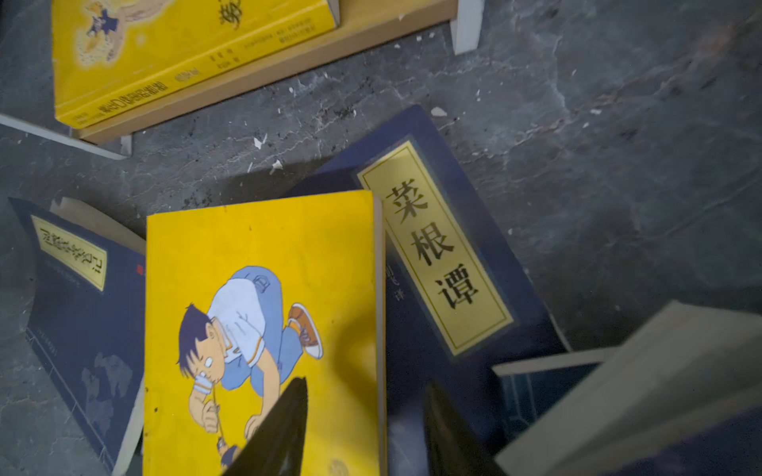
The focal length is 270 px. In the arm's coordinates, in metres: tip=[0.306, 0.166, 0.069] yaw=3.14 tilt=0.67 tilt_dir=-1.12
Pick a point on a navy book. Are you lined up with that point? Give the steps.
Navy book: pixel (469, 319)
Spot straight below the gripper: (368, 381)
Gap right in the picture ~ 0.039 m
Gap up in the picture ~ 0.019 m
Picture right, in the arm's axes = (cos(yaw), sin(yaw)) = (cos(3.14), sin(3.14)) = (-1.000, 0.002)
Picture up, in the arm's axes = (-sin(yaw), cos(yaw)) = (-0.002, -1.000)
Move = gap right * picture right + gap up * picture up = 0.039 * (-1.000, 0.002) + 0.019 * (-0.002, -1.000) = (-0.039, -0.019) m
Target = tip + move = (0.306, 0.166) + (-0.039, -0.019) = (0.267, 0.147) m
Length of the move = sqrt((-0.039)**2 + (-0.019)**2) = 0.043 m
Lined up (within 0.02 m)? 0.043 >= 0.02, so no
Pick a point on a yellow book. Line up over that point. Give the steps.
Yellow book: pixel (266, 275)
Spot straight below the gripper: (368, 381)
Gap right in the picture ~ -0.049 m
Gap up in the picture ~ 0.038 m
Picture right, in the arm's axes = (cos(yaw), sin(yaw)) = (cos(3.14), sin(3.14)) = (-1.000, 0.002)
Picture up, in the arm's axes = (-sin(yaw), cos(yaw)) = (-0.002, -1.000)
Move = gap right * picture right + gap up * picture up = -0.049 * (-1.000, 0.002) + 0.038 * (-0.002, -1.000) = (0.049, -0.038) m
Target = tip + move = (0.306, 0.166) + (0.049, -0.038) = (0.355, 0.128) m
Length of the move = sqrt(0.049**2 + (-0.038)**2) = 0.062 m
Already lined up (within 0.02 m)? 0.062 >= 0.02, so no
